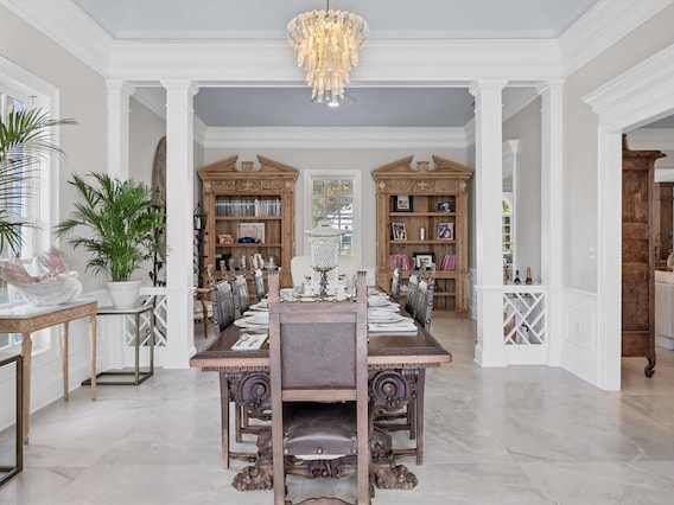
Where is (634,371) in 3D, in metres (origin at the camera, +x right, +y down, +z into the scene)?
(2.80, 1.13, 4.84)

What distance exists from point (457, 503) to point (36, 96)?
12.9 feet

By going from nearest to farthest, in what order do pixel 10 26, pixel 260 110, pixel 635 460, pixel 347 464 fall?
pixel 347 464 < pixel 635 460 < pixel 10 26 < pixel 260 110

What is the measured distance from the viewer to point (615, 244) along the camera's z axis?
165 inches

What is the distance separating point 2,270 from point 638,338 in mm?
5139

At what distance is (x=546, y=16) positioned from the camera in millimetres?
4550

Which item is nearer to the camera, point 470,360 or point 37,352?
point 37,352

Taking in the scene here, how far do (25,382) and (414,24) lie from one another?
4.16 m

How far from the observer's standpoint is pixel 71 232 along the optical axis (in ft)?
13.9

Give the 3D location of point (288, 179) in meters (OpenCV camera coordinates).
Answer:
(-0.73, -1.10, 7.69)

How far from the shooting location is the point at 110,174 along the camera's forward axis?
15.9 ft

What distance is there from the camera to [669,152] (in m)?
7.20

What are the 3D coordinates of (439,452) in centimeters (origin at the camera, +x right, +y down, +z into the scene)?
(58, 113, 290)

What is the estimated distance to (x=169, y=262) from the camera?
4868 millimetres

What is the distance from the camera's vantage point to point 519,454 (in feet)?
9.43

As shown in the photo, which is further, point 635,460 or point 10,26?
point 10,26

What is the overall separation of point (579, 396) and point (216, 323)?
2927mm

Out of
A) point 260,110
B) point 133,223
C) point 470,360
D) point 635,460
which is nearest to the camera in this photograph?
point 635,460

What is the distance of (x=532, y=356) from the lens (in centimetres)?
502

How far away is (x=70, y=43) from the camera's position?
162 inches

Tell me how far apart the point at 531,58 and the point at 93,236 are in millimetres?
4407

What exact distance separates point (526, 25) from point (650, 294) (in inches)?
107

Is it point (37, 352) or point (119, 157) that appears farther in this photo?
point (119, 157)
